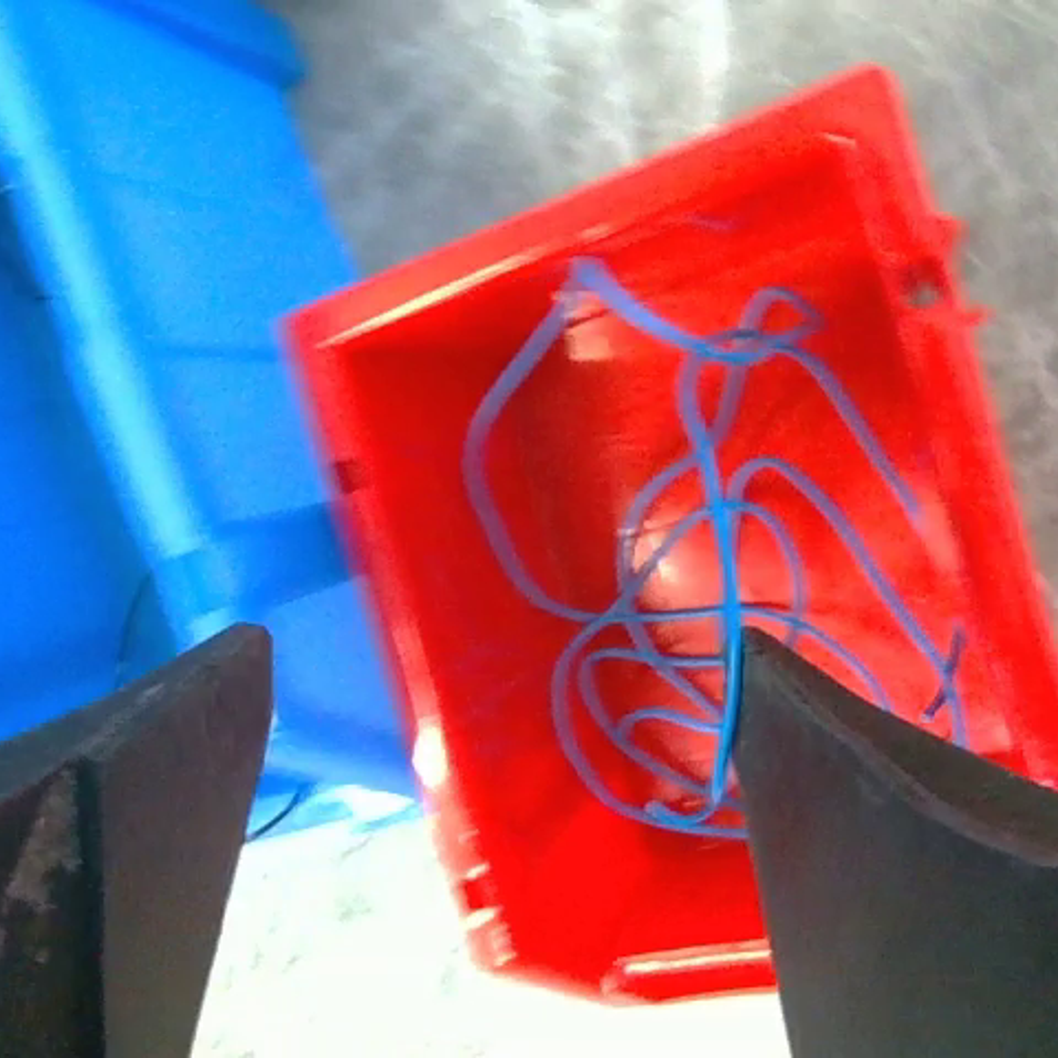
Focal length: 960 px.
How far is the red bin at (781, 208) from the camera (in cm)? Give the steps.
Actual size ~ 11.6 cm
Edges: (392, 652), (1005, 470)
Size in pixels = sqrt((1005 - 392)**2 + (652 - 470)**2) = 639 px
Depth = focal length * actual size / size in pixels = 960 * 11.6 / 639 = 17.4 cm
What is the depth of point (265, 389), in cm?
20.5
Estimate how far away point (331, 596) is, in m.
0.19
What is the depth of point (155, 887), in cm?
10.4
